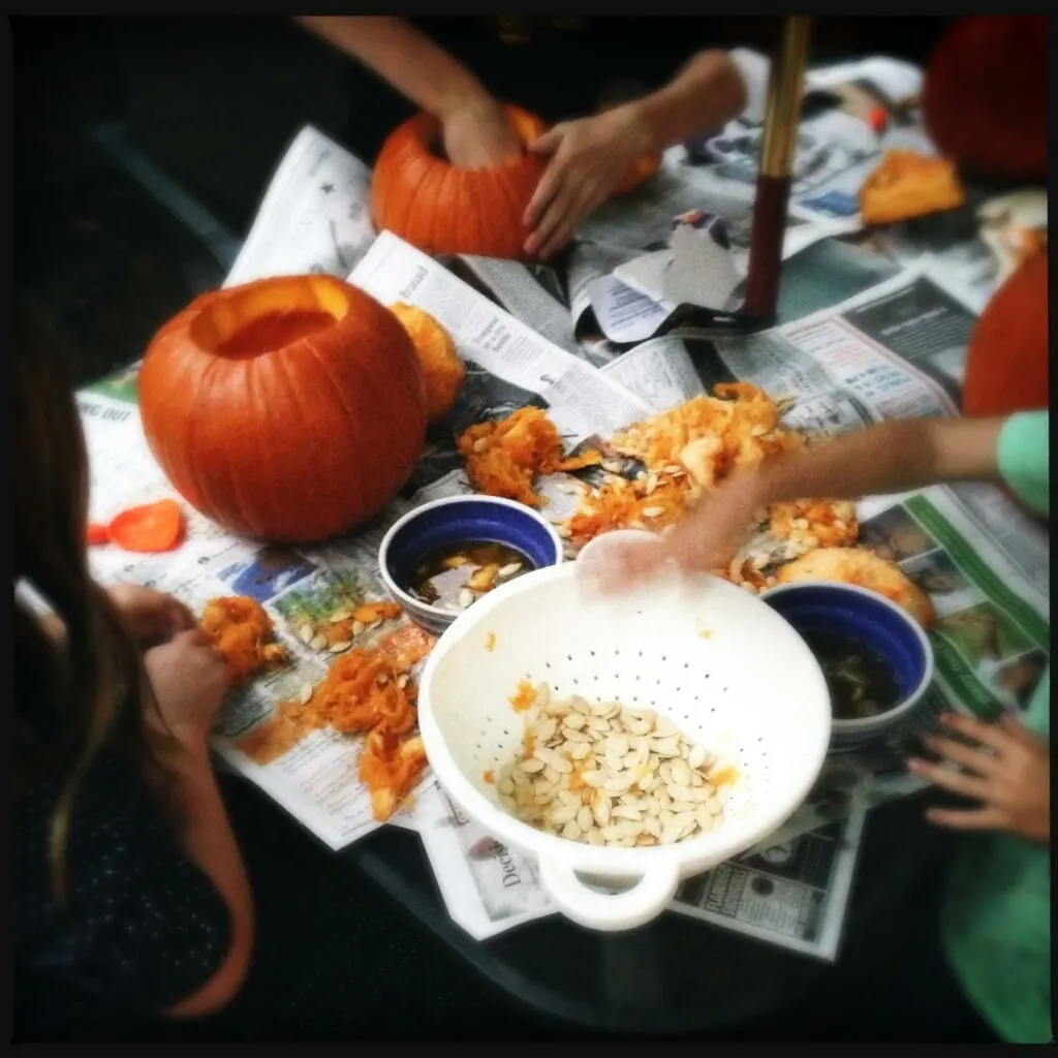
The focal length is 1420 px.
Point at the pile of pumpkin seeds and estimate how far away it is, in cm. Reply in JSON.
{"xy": [612, 775], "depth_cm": 97.3}
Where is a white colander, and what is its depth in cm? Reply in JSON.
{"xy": [631, 667], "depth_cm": 102.6}
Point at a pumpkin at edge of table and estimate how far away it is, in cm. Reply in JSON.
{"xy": [284, 406], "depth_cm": 106.3}
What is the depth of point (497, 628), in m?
0.986
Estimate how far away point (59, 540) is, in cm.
83.0
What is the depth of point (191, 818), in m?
0.902
